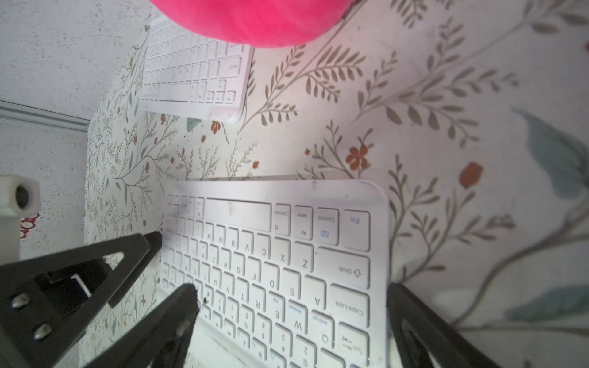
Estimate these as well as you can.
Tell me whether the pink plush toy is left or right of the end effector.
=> Left.
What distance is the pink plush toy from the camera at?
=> Around 0.108 m.
